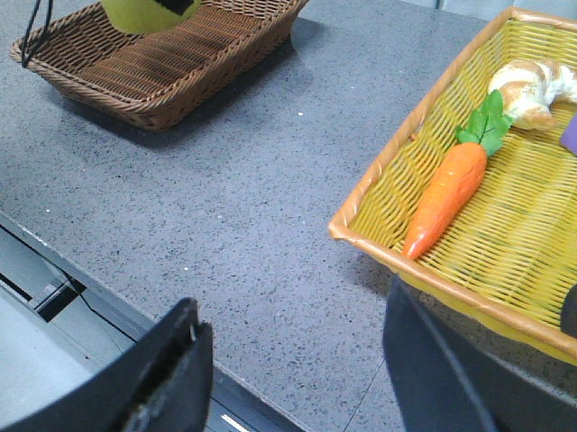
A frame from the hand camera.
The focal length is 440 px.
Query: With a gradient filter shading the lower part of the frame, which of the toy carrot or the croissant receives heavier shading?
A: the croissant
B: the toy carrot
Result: B: the toy carrot
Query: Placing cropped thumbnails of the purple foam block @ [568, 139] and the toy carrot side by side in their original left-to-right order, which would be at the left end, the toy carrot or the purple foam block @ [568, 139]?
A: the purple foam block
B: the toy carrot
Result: B: the toy carrot
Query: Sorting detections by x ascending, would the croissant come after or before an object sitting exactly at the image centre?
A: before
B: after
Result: B: after
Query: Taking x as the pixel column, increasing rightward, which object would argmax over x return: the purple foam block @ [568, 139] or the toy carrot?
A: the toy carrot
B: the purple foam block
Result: B: the purple foam block
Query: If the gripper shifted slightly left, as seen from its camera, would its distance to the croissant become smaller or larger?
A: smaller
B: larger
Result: B: larger
